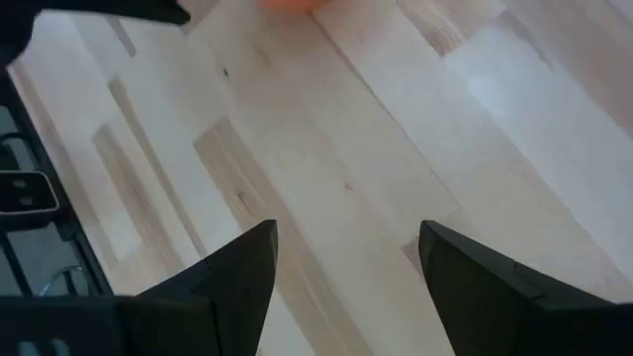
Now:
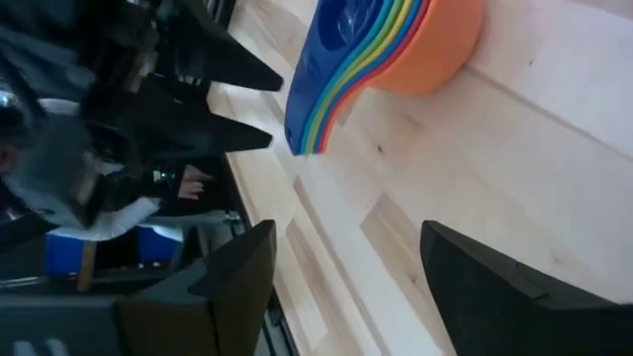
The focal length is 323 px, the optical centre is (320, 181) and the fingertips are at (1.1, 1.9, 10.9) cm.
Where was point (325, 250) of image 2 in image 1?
[148, 163]
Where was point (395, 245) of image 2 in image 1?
[227, 166]
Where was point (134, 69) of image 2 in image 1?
out of view
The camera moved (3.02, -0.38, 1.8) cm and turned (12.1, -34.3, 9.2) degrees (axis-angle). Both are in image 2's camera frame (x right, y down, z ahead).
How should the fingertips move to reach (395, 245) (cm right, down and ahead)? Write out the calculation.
Match in image 1: (227, 166)
Lens distortion: small
With the camera's turn undone = (227, 166) rotated by (-12.1, 34.3, -9.2) degrees = (431, 236)
Parallax in x = 431 - 395 = 36 px
Pixels from centre = 431 - 320 = 111 px
Depth = (focal length * move right - pixels from centre * move ahead) / parallax = (323 * 3.02 - 111 * 1.8) / 36 = (975.46 - 199.8) / 36 = 775.66 / 36 = 21.5 cm
Right of the camera = (x - centre x) * depth / focal length = (395 - 320) * 21.5 / 323 = 5.0 cm
Down from the camera = (y - centre y) * depth / focal length = (245 - 181) * 21.5 / 323 = 4.3 cm
From the fingertips = (right, down, depth) - fingertips = (5.0, 4.3, 21.5) - (1.1, 1.9, 10.9) = (3.9, 2.4, 10.6) cm
Is that point where the fingertips would close? no
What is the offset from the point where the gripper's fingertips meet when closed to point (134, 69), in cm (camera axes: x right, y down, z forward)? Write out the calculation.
Match in image 1: out of view, so can't triangulate
Depth: about 16.6 cm
Right of the camera = (x - centre x) * depth / focal length = (134 - 320) * 16.6 / 323 = -9.6 cm
Down from the camera = (y - centre y) * depth / focal length = (69 - 181) * 16.6 / 323 = -5.8 cm
From the fingertips = (right, down, depth) - fingertips = (-9.6, -5.8, 16.6) - (1.1, 1.9, 10.9) = (-10.7, -7.7, 5.7) cm
Is that point where the fingertips would close? no
